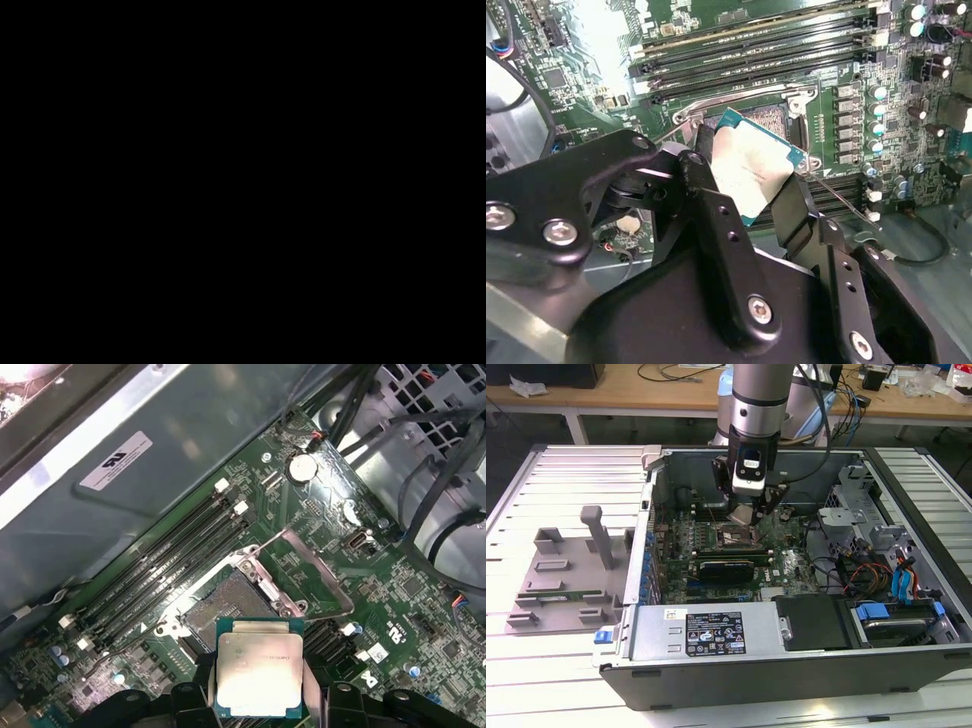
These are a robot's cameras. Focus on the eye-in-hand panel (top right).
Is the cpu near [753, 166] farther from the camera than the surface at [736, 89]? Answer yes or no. No.
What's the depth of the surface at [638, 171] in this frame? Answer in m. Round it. 0.10 m.
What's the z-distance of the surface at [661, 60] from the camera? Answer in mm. 195 mm.
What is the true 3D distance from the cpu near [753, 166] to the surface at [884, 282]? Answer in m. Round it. 0.07 m.
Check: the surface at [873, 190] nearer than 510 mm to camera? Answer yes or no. Yes.
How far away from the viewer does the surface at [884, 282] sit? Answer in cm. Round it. 10 cm.
